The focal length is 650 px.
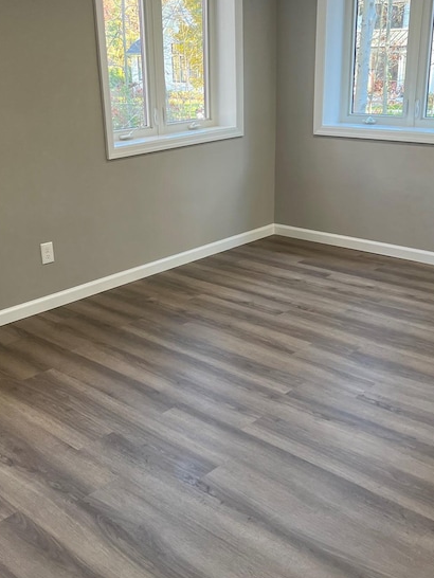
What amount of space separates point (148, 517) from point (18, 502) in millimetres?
479

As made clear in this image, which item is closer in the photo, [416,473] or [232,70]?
[416,473]

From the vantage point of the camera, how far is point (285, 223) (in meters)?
5.41

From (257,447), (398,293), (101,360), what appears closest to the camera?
(257,447)

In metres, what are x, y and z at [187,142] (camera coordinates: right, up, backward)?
(-0.20, 1.01, -4.55)

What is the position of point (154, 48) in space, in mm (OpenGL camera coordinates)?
(-412, 1570, -4330)

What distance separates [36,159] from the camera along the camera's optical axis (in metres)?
3.73

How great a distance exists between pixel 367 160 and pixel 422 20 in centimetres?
96

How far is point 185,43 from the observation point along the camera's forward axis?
4.59 meters

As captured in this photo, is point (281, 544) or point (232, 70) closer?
point (281, 544)

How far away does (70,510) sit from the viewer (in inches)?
87.6

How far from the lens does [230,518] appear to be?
85.6 inches

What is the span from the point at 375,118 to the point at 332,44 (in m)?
0.61

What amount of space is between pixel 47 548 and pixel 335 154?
370cm

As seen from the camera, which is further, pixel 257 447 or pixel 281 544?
pixel 257 447

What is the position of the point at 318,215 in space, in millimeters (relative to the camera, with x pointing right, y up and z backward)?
(795, 576, -5172)

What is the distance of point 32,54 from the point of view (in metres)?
3.59

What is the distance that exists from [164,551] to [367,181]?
3454 mm

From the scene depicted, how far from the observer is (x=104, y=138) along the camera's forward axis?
13.2 ft

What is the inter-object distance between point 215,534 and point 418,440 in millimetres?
965

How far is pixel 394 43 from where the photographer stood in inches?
180

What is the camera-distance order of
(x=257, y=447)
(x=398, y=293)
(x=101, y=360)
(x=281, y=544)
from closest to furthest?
(x=281, y=544) < (x=257, y=447) < (x=101, y=360) < (x=398, y=293)

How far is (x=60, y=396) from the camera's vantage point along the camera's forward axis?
2.98 metres
